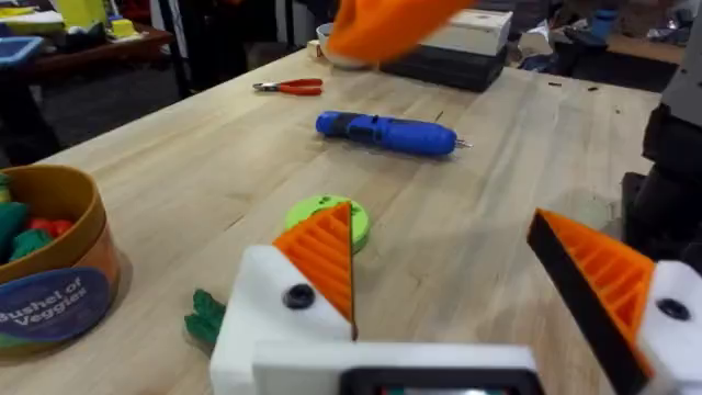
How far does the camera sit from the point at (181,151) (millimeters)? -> Roughly 572 millimeters
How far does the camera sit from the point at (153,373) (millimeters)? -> Roughly 302 millimeters
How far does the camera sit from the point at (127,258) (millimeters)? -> Roughly 400 millimeters
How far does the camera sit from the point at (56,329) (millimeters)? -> Roughly 303 millimeters
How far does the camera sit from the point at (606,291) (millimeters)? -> Roughly 155 millimeters
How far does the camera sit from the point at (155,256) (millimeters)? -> Roughly 402 millimeters
